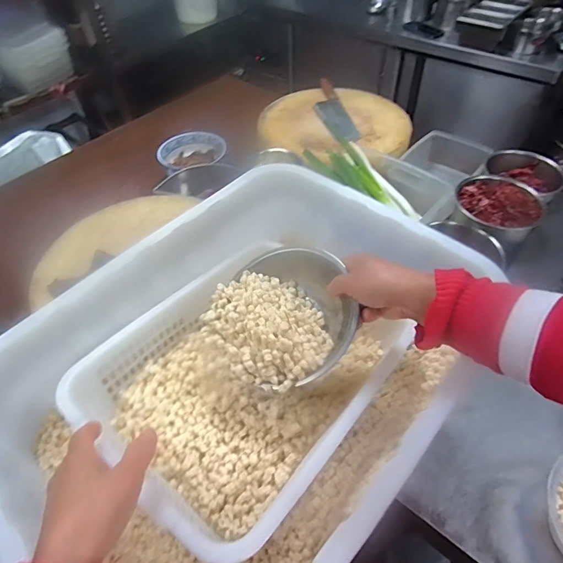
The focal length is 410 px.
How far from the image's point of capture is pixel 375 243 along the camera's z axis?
0.55 meters

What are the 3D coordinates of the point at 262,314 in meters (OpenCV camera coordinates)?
(-0.020, 0.035, 0.438)

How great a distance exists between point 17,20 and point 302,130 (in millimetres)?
1556

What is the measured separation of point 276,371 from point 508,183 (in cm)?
75.6

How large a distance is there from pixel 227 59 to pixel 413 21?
1.11 metres

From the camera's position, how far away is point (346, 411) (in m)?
0.40

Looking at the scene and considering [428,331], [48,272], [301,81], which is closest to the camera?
[428,331]

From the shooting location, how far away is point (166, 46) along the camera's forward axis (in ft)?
8.23

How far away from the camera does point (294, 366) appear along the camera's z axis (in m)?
0.41

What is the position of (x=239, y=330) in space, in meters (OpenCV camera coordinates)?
(-0.045, 0.052, 0.438)

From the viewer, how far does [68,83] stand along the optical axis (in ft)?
6.82

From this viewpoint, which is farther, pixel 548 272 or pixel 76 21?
pixel 76 21

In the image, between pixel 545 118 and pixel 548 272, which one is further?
pixel 545 118

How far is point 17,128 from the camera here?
2279 millimetres

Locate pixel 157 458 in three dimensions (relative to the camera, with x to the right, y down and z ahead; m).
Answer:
(-0.134, 0.190, 0.440)

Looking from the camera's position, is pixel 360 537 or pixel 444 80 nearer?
pixel 360 537

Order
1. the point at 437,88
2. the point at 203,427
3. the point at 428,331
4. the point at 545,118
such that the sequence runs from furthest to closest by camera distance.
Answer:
the point at 437,88
the point at 545,118
the point at 203,427
the point at 428,331

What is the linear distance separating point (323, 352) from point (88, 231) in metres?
0.63

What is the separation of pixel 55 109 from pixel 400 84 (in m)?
1.97

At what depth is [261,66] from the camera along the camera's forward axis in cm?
236.7

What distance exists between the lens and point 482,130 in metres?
2.00

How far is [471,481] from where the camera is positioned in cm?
56.2

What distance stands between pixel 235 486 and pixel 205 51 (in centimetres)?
265.7
